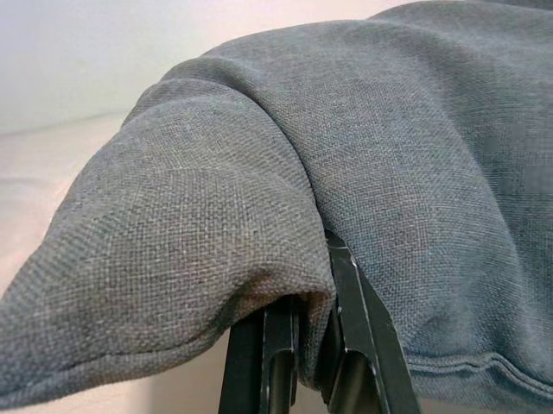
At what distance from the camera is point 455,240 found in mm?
93

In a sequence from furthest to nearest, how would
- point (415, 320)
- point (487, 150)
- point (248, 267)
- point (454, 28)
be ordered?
point (454, 28) → point (487, 150) → point (415, 320) → point (248, 267)

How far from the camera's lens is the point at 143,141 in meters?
0.09

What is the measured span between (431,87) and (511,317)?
0.08 metres

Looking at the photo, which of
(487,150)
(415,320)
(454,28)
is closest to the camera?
(415,320)

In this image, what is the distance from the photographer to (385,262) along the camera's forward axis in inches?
3.53

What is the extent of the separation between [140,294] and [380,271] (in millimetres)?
58

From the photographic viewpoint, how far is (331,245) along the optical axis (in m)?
0.09

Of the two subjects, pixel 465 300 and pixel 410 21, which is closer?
pixel 465 300

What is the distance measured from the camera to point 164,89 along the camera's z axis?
131 millimetres

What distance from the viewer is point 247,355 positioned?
2.45 inches

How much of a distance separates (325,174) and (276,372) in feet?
0.18

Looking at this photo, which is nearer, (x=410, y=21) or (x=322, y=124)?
(x=322, y=124)

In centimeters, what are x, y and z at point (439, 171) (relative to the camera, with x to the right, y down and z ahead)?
(4.6, -1.0, 10.0)

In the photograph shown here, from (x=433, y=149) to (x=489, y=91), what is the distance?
3.3 centimetres

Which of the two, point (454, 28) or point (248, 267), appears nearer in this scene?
point (248, 267)

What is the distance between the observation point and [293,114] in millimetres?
109

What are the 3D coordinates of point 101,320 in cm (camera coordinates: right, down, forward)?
(-2.9, 1.9, 5.7)

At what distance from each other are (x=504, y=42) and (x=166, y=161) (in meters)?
0.14

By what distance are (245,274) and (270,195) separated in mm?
19

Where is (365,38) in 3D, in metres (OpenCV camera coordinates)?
(0.034, -0.065, 0.137)

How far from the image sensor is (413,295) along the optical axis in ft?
0.29

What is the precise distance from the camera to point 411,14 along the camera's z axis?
162 mm
